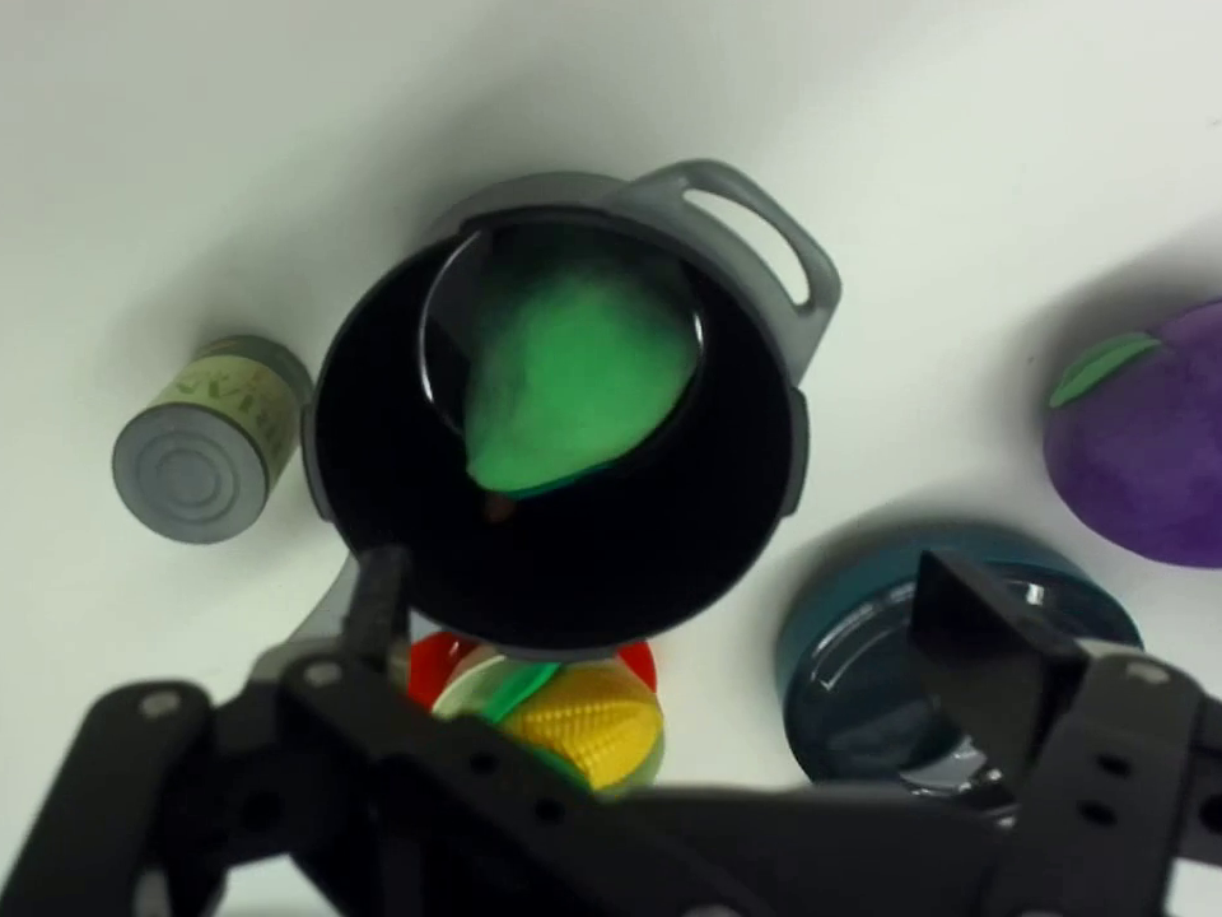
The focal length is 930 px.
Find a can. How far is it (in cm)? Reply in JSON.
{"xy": [203, 450], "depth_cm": 25.0}
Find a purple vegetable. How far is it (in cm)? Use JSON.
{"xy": [1165, 437], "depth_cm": 24.3}
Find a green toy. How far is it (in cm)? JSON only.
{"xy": [588, 345], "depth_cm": 23.1}
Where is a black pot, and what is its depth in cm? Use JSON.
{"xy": [616, 555], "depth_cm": 26.9}
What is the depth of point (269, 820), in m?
0.116
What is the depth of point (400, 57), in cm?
26.4
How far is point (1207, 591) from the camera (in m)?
0.323
